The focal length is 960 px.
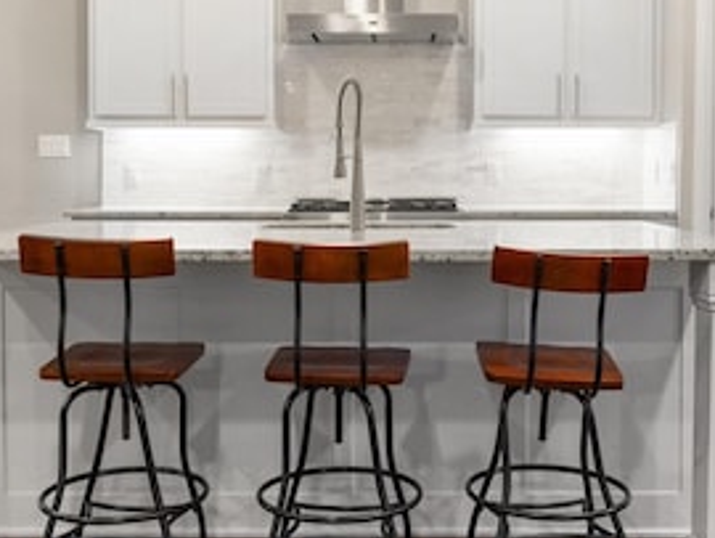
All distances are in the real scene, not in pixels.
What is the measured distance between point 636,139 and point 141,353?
12.5ft

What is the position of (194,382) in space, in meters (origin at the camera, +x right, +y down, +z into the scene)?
(-0.49, 0.34, 2.94)

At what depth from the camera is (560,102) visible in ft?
17.0

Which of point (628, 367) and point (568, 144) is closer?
point (628, 367)

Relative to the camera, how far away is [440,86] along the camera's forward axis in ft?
18.0

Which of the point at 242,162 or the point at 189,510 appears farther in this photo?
the point at 242,162

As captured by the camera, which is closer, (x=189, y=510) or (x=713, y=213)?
(x=189, y=510)

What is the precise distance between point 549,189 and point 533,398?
286 cm

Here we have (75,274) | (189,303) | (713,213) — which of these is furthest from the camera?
(713,213)

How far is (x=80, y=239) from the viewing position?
2492mm

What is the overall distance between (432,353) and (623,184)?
307 centimetres

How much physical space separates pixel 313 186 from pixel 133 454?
2861mm

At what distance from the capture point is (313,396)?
2.69 m

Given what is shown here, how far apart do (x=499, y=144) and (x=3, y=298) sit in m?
3.36

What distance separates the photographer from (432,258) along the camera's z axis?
2.52m

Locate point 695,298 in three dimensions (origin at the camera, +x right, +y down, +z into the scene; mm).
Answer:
(945, 76, 2716)

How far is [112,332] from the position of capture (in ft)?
9.62

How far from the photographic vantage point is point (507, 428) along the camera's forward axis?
265 centimetres

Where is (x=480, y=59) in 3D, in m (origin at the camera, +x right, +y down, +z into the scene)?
(0.67, -1.14, 5.15)

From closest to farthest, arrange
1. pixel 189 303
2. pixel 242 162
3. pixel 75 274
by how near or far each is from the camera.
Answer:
1. pixel 75 274
2. pixel 189 303
3. pixel 242 162

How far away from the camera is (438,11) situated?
17.8ft

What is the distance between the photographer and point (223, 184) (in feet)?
18.2

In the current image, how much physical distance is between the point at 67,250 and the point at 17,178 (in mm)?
3312
